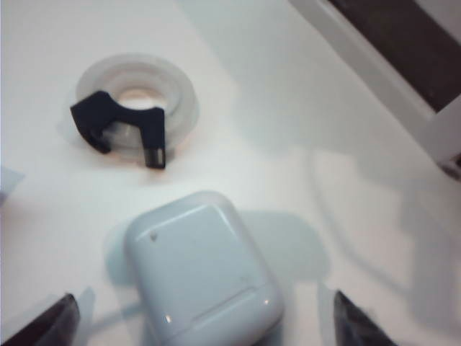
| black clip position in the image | (135, 118) |
